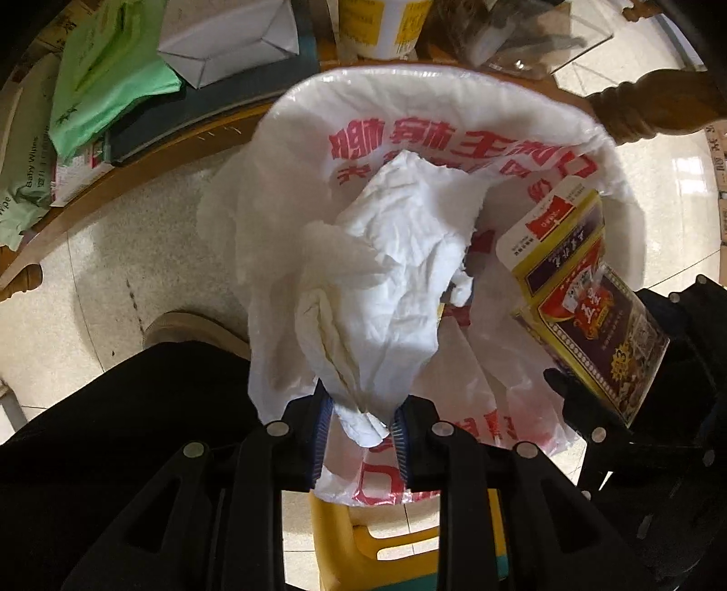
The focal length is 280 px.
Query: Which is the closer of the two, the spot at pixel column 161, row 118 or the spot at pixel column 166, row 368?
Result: spot at pixel column 161, row 118
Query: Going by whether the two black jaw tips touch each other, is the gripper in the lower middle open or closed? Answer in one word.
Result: Open
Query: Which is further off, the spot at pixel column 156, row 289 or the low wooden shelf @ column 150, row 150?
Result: spot at pixel column 156, row 289
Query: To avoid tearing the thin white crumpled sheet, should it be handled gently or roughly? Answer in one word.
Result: Gently
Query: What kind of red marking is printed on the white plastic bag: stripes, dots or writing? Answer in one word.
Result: Writing
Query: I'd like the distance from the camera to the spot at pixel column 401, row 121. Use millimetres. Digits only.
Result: 121
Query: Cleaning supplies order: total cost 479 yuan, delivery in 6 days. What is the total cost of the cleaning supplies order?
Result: The total cost of the order is 479 yuan.
